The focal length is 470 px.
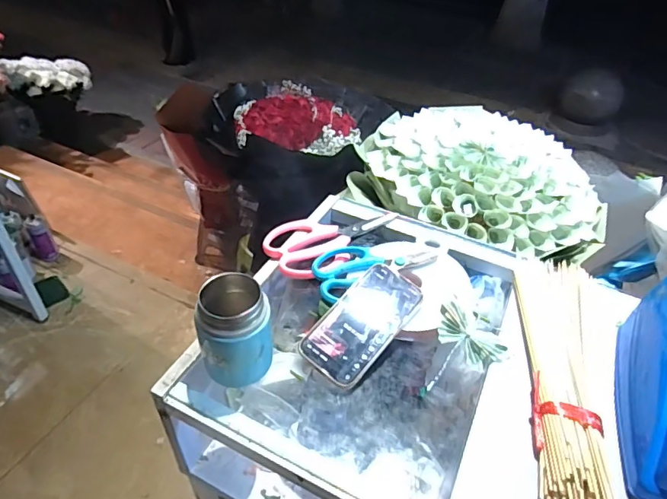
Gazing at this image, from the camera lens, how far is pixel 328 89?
4.509 feet

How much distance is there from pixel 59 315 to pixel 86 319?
3.43 inches

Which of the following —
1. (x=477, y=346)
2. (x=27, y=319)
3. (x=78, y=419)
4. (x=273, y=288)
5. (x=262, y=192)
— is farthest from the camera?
(x=27, y=319)

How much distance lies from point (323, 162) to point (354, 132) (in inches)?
9.31

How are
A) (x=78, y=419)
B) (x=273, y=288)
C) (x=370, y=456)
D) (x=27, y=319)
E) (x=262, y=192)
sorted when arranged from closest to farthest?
(x=370, y=456) → (x=273, y=288) → (x=262, y=192) → (x=78, y=419) → (x=27, y=319)

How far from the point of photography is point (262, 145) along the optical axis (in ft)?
3.61

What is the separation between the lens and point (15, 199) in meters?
1.79

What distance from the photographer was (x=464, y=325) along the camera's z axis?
52.7cm

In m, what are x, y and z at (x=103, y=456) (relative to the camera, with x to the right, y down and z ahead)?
(-0.569, 0.513, 1.167)

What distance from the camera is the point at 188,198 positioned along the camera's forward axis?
2380mm

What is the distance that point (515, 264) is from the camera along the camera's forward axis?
0.62 metres

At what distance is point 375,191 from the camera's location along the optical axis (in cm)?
93.5

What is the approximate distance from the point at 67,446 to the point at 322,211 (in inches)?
38.14

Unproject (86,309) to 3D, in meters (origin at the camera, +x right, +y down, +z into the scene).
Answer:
(-0.783, 0.192, 1.492)

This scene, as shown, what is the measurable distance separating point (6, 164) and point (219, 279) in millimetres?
2358

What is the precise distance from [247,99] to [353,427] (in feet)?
3.70

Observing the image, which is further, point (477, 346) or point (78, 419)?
point (78, 419)

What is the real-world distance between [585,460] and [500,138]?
700 mm

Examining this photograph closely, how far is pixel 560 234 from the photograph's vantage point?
846 mm

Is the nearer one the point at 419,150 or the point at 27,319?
the point at 419,150

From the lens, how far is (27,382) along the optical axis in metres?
1.30

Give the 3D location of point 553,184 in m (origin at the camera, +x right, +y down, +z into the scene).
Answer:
(0.421, -0.125, 0.902)

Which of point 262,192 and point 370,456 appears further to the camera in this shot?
point 262,192
